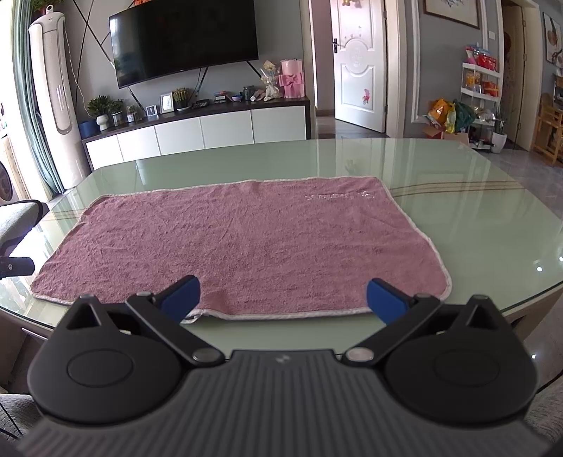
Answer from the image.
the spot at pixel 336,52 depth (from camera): 2.38 m
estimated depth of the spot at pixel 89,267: 0.34 m
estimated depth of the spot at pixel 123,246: 0.38 m
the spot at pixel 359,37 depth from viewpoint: 2.02 m
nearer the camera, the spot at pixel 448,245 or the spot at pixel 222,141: the spot at pixel 448,245
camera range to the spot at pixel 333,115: 2.89 m
